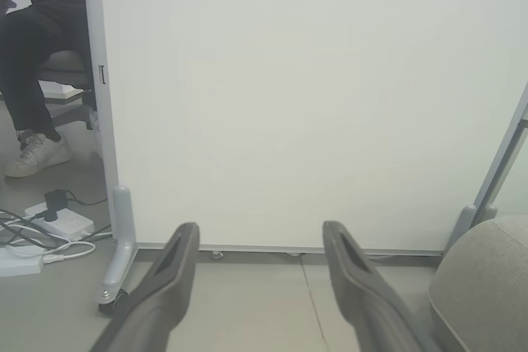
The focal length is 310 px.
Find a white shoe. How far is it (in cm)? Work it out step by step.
Position in the image: (45, 152)
Edge pixels: (28, 138), (40, 169)
Apparent span = sqrt((40 - 28)^2 + (169 - 138)^2) = 33 px
Physical span ≈ 13.7 cm
Depth = focal length * physical span / apparent span = 310 * 13.7 / 33 = 128.7 cm
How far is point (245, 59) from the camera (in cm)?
61.3
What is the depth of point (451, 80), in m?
0.686
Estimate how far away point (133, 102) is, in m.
0.626
